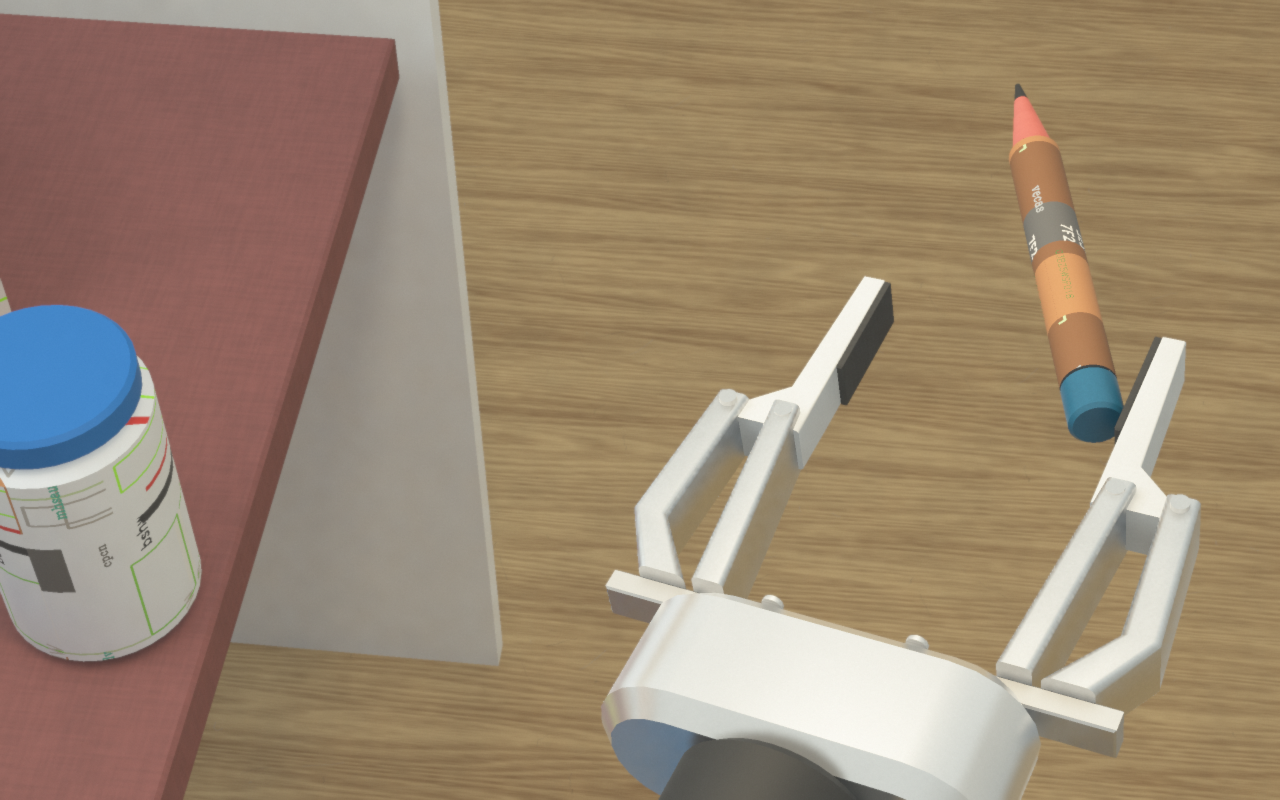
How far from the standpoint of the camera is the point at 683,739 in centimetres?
44.7

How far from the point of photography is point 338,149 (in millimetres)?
1059

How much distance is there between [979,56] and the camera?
2.120 metres

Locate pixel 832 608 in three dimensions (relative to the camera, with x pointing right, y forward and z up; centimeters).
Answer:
(15.2, 165.7, -16.5)

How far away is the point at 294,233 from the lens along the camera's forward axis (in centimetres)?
101.7

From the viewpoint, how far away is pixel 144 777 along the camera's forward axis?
0.812 metres

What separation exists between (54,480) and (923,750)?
0.434 m

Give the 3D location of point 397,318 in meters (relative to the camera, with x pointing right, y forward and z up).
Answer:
(-0.156, 1.347, 0.052)

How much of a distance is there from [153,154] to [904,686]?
713 mm

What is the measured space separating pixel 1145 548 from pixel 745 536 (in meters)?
0.093

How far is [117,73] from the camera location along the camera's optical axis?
110.1 centimetres

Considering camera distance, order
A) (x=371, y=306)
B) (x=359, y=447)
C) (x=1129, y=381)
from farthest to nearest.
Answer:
1. (x=1129, y=381)
2. (x=359, y=447)
3. (x=371, y=306)

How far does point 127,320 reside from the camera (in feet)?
3.210

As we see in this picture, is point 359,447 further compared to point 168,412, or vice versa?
point 359,447

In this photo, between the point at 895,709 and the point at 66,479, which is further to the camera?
the point at 66,479

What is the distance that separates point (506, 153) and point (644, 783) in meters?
1.598

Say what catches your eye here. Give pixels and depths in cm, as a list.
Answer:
- jar [87,490]: 77.0 cm

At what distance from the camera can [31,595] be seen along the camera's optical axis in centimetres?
81.3
